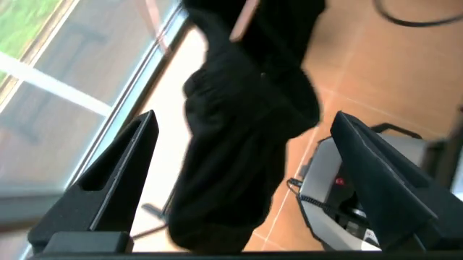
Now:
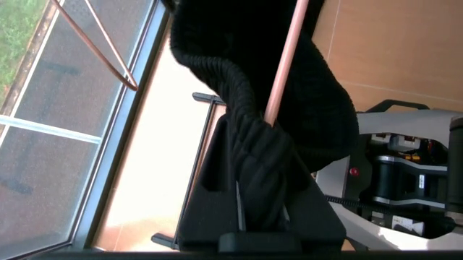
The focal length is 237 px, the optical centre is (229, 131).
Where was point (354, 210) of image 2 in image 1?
[333, 216]
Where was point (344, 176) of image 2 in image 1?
[330, 184]
